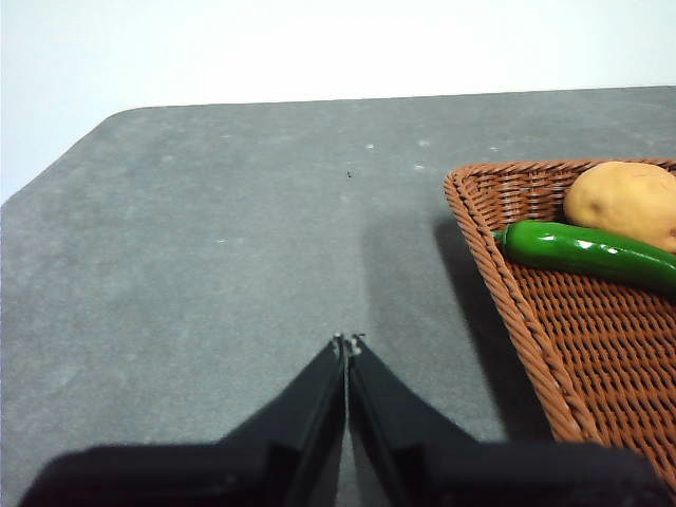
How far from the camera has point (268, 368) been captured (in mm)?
286

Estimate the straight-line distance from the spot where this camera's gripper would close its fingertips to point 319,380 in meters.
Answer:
0.024

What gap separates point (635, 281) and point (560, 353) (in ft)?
0.280

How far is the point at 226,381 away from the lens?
27.8cm

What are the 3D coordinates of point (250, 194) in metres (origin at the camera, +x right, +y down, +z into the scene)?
(-0.095, -0.059, 0.475)

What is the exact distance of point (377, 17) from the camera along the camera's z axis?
678 mm

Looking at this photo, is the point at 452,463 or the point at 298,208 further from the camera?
the point at 298,208

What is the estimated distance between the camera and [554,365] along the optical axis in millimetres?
194

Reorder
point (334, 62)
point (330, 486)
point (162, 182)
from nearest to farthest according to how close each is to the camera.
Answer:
1. point (330, 486)
2. point (162, 182)
3. point (334, 62)

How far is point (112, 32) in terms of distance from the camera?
0.671 meters

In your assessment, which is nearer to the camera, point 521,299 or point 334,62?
point 521,299

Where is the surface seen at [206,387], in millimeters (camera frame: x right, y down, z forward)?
(-80, 76, 276)

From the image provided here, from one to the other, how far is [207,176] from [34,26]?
393 mm

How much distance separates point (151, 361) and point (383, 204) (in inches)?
9.73

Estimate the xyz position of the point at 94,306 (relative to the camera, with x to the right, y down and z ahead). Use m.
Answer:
(-0.176, 0.037, 0.338)

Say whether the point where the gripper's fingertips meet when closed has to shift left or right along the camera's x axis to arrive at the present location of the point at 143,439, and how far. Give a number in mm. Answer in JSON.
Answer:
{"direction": "left", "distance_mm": 105}

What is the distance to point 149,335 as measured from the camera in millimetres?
313

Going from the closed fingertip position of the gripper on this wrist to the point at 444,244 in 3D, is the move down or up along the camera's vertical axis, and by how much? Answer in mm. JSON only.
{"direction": "up", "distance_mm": 38}

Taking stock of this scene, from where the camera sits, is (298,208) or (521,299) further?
(298,208)

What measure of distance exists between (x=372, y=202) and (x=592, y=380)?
0.254 m

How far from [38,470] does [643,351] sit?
1.064 ft

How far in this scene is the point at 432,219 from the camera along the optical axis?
425 mm

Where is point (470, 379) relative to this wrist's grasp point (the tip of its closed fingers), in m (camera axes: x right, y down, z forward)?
(0.070, 0.042, 0.151)

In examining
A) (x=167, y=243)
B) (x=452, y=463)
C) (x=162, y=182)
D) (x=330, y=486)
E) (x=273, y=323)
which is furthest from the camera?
(x=162, y=182)

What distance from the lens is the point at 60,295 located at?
350mm

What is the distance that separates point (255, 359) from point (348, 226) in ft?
0.541

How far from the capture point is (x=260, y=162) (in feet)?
1.774
